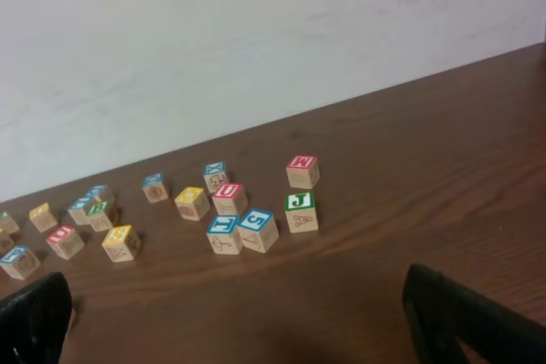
**Question:** How wide is the block located at column 257, row 225 where the fingers would close on it?
A) 1.0 cm B) 4.1 cm C) 2.0 cm
**Answer:** B

**Question:** How far away does the block located at column 257, row 225 sit from the point where this was shot?
A) 33.0 cm B) 19.9 cm
**Answer:** A

